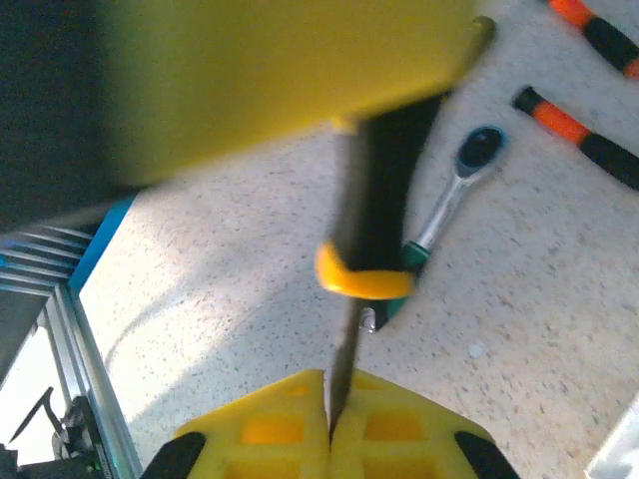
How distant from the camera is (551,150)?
231 millimetres

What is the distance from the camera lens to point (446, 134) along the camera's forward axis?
0.903 feet

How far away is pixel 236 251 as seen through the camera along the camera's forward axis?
373 mm

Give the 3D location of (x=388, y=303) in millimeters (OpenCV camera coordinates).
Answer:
(43, 38, 247)

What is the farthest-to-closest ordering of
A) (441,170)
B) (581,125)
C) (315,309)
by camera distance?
(315,309), (441,170), (581,125)

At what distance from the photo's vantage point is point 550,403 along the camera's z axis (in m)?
0.197

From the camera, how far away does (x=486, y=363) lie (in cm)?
22.0

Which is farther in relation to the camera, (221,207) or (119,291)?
(119,291)

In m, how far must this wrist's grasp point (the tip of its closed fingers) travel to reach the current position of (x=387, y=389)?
0.020

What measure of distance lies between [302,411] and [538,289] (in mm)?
191

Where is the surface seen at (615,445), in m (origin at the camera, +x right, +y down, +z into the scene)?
(0.135, 0.093, 0.178)

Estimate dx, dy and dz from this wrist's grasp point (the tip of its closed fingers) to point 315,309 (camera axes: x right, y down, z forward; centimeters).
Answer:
(-0.6, 1.6, 20.7)

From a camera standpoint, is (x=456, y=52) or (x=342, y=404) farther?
(x=342, y=404)

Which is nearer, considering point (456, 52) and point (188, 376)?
point (456, 52)

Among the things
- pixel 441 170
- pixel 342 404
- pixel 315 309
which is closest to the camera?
pixel 342 404

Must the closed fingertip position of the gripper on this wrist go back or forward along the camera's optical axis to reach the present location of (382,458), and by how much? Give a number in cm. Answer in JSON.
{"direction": "back", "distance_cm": 3.5}

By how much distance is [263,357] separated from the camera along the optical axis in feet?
1.040

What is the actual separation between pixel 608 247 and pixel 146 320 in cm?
41.9

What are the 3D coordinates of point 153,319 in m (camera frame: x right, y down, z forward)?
(-0.181, 0.083, 0.421)

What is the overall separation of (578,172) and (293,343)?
0.222 meters

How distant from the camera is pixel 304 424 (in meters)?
0.067

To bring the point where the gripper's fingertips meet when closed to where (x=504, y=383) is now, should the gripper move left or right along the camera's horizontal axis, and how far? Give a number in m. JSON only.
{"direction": "right", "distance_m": 0.099}

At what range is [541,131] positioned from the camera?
23.7cm

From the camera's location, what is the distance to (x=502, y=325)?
221 mm

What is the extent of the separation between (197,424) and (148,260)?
43.6 centimetres

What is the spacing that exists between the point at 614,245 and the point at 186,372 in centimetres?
34.5

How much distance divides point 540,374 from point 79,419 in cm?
46.9
